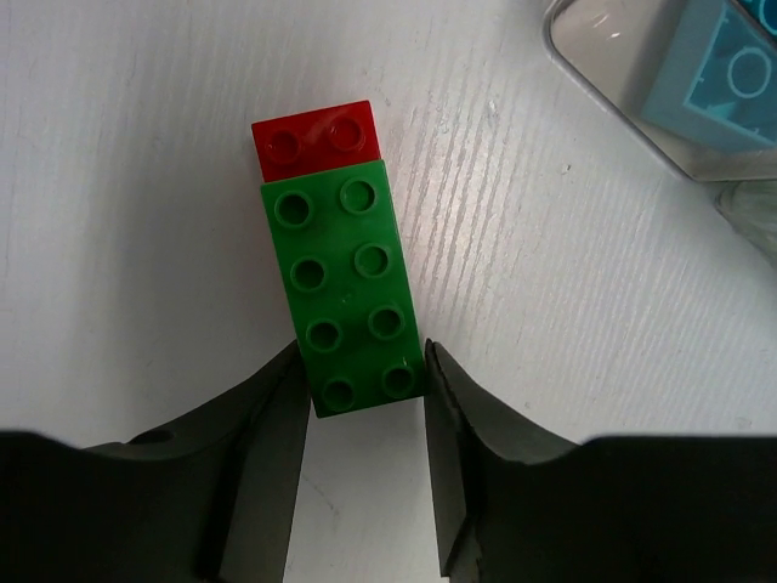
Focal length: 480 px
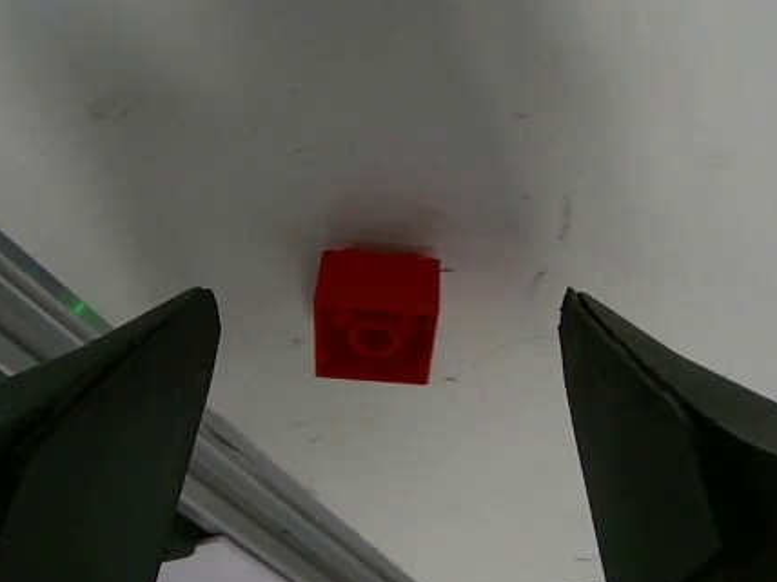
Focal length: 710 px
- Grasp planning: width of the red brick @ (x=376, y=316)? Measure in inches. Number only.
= 1.3
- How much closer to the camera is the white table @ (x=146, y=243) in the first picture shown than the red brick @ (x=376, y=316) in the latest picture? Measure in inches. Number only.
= 1.5
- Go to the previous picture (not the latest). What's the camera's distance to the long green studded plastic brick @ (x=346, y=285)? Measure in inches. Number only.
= 4.8
